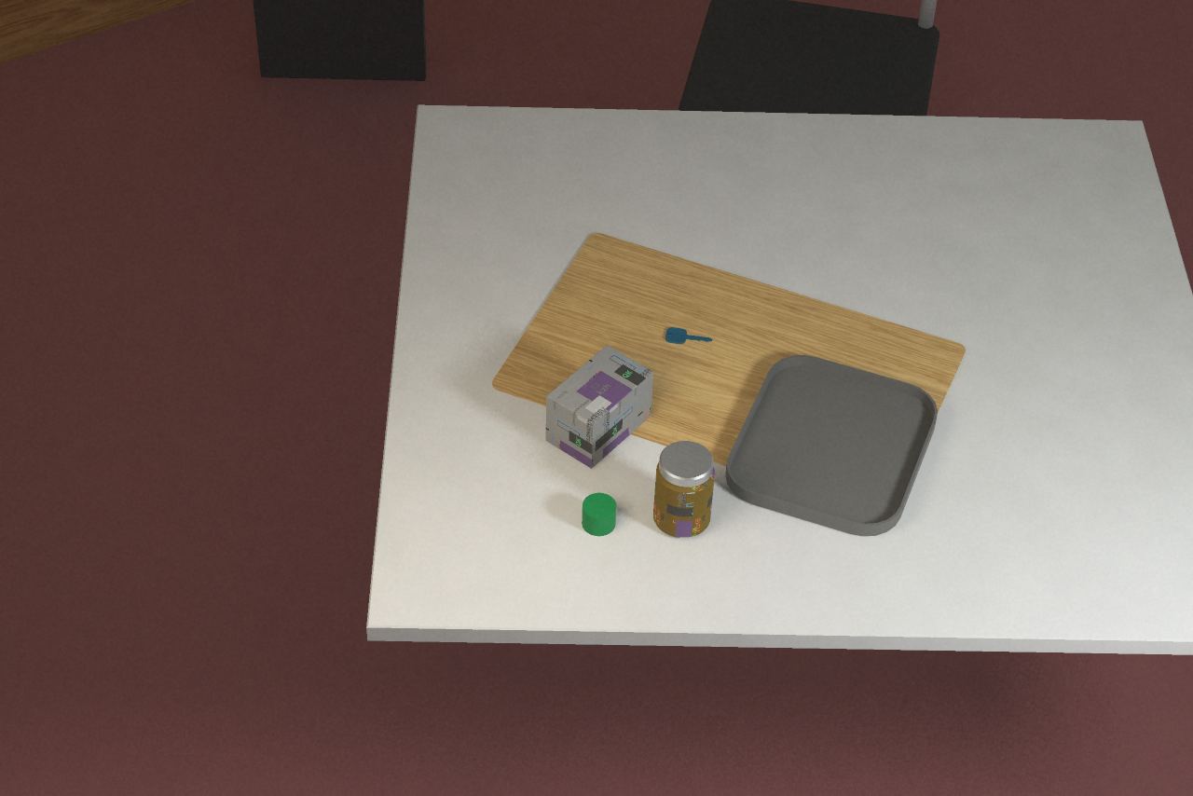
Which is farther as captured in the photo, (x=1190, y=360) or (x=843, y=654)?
(x=843, y=654)

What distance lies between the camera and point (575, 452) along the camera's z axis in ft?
8.381

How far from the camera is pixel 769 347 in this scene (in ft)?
8.889

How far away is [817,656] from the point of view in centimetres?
353.9

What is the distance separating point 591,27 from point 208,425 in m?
1.436

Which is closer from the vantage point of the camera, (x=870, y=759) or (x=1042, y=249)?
(x=1042, y=249)

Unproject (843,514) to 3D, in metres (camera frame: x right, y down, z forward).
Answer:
(0.291, 0.137, 2.509)

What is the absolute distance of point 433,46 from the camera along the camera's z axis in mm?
4704

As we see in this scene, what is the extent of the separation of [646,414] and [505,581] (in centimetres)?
30.5

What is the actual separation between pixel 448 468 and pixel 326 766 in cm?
98.2

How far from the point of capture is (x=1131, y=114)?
181.07 inches

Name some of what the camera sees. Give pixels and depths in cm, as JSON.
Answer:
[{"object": "box", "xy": [598, 406], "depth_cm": 251.6}, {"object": "jar", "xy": [683, 489], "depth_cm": 241.9}]

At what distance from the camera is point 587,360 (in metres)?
2.684

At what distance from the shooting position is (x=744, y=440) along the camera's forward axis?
2.589 m

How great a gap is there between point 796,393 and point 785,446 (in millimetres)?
92

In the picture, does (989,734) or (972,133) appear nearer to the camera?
(972,133)

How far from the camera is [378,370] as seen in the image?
3.985 m

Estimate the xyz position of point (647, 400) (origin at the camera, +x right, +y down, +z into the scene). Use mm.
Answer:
(62, 3, 2586)
